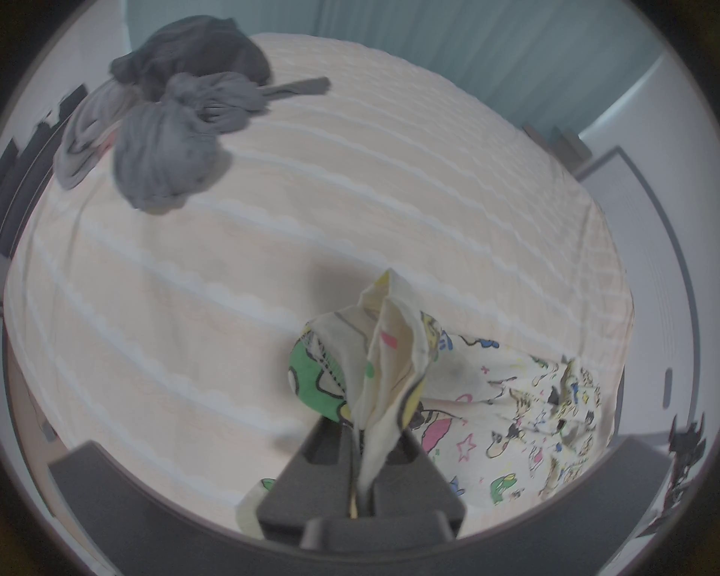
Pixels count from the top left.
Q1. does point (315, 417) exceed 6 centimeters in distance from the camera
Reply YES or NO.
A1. YES

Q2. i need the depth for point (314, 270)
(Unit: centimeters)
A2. 16.1 centimeters

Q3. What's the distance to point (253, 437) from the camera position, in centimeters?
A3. 11.1 centimeters

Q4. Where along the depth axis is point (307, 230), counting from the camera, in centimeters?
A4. 17.0 centimeters

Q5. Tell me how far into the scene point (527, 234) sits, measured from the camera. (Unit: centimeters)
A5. 28.0 centimeters

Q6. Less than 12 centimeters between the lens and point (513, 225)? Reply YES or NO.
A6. NO

